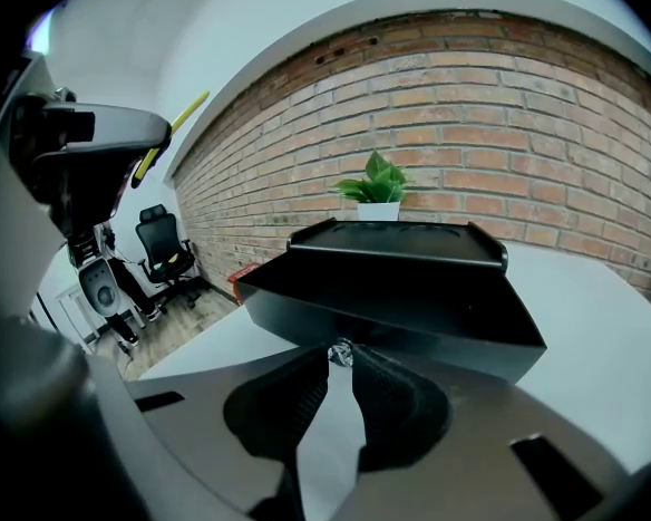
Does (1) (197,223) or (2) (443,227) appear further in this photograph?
(1) (197,223)

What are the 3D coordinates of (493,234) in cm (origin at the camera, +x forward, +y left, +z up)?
(32.8, -45.2, 6.9)

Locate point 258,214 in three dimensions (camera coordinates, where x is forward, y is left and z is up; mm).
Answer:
(845, 358, 239)

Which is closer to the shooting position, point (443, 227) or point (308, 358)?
point (308, 358)

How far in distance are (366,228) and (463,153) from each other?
1.209 feet

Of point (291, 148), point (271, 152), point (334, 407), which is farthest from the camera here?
point (271, 152)

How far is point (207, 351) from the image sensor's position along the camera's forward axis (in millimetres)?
234

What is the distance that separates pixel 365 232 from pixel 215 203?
128.6 cm

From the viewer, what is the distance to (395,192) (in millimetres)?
334

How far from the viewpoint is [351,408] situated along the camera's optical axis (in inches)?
5.50

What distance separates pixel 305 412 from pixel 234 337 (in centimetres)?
24.0

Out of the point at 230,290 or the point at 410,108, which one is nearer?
the point at 410,108

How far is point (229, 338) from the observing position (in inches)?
10.25

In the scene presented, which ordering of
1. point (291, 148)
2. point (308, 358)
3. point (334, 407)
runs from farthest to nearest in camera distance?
point (291, 148) > point (334, 407) > point (308, 358)

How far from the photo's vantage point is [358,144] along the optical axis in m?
0.447

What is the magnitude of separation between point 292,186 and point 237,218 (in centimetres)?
52.4

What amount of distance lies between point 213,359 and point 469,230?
1.407ft

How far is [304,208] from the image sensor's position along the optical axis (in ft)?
2.157

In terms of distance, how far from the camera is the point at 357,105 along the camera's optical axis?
396 mm

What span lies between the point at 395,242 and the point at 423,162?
0.361m

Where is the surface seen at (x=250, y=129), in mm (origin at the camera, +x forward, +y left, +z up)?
(664, 377, 629)

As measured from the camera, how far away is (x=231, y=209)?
988 mm

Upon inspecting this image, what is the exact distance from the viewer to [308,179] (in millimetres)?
595
